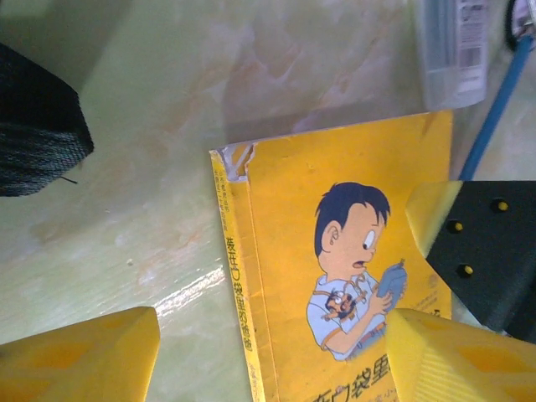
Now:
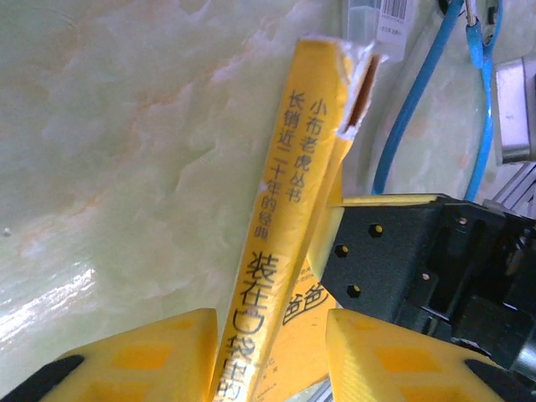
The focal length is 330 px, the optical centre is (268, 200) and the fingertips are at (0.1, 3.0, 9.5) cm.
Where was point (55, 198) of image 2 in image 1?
[167, 234]
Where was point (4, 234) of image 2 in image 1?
[128, 263]
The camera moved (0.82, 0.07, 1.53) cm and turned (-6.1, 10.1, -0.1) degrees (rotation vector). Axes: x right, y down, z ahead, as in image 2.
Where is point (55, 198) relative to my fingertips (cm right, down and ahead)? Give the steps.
Match in image 1: (167, 234)
Lens distortion: small
Without the rotation = (167, 234) rotated by (6.1, -10.1, 0.1) degrees = (100, 200)
Parallax in x = 100 - 55 = 45 px
Pixels from centre = 100 - 268 = -168 px
Depth = (focal length * move right - pixels from centre * move ahead) / parallax = (330 * 0.82 - (-168) * 1.53) / 45 = (270.6 - (-257.04)) / 45 = 527.64 / 45 = 11.7 cm
Right of the camera = (x - centre x) * depth / focal length = (55 - 268) * 11.7 / 330 = -7.6 cm
Down from the camera = (y - centre y) * depth / focal length = (198 - 200) * 11.7 / 330 = -0.1 cm
Offset = (right, down, depth) - fingertips = (-7.6, -0.1, 11.7) - (0.1, 3.0, 9.5) = (-7.7, -3.1, 2.2) cm
Between the fingers? no
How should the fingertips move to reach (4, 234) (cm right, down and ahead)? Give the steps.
Match in image 1: (128, 263)
Lens distortion: small
Without the rotation = (128, 263) rotated by (6.1, -10.1, 0.1) degrees = (56, 231)
Parallax in x = 56 - 4 = 52 px
Pixels from centre = 56 - 268 = -212 px
Depth = (focal length * move right - pixels from centre * move ahead) / parallax = (330 * 0.82 - (-212) * 1.53) / 52 = (270.6 - (-324.36)) / 52 = 594.96 / 52 = 11.4 cm
Right of the camera = (x - centre x) * depth / focal length = (4 - 268) * 11.4 / 330 = -9.1 cm
Down from the camera = (y - centre y) * depth / focal length = (234 - 200) * 11.4 / 330 = 1.2 cm
Offset = (right, down, depth) - fingertips = (-9.1, 1.2, 11.4) - (0.1, 3.0, 9.5) = (-9.2, -1.8, 1.9) cm
Between the fingers? no
